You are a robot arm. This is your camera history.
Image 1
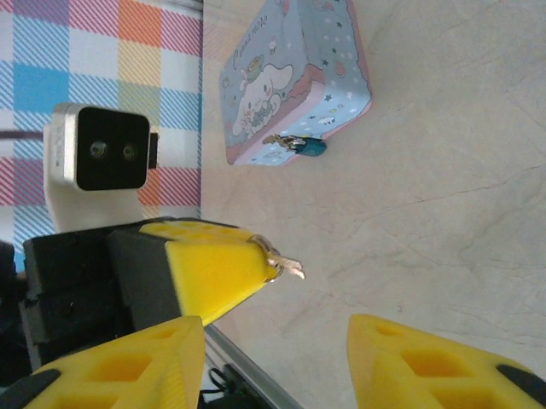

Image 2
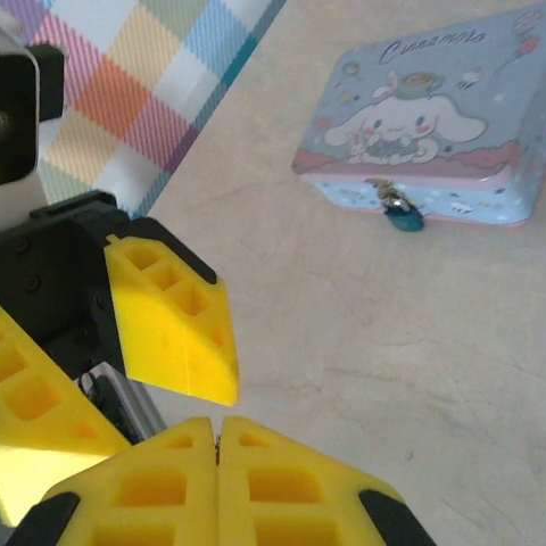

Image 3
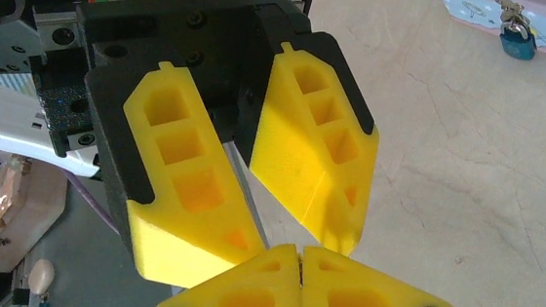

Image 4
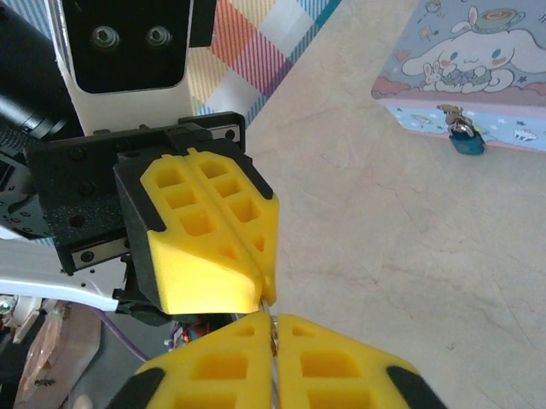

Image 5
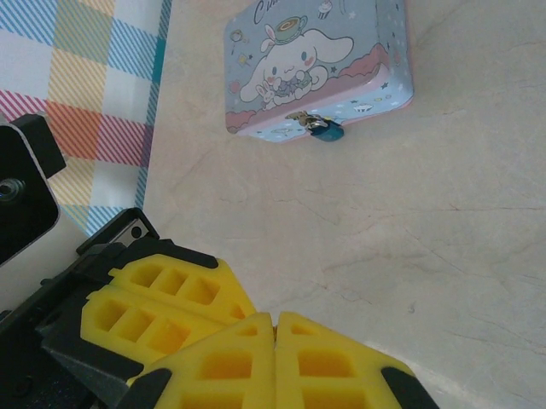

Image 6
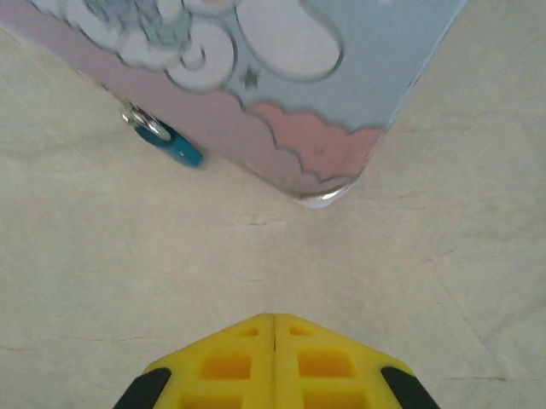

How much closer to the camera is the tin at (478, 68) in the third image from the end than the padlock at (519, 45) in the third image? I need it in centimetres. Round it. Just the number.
4

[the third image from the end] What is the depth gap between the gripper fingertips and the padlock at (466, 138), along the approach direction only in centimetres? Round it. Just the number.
23

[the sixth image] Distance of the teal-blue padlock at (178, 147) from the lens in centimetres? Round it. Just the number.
14

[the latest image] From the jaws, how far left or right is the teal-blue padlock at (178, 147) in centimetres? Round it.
4 to the left

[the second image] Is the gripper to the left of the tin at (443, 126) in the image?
Yep

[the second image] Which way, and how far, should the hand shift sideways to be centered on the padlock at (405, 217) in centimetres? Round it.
16 to the right

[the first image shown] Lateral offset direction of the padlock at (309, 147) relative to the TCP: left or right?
right

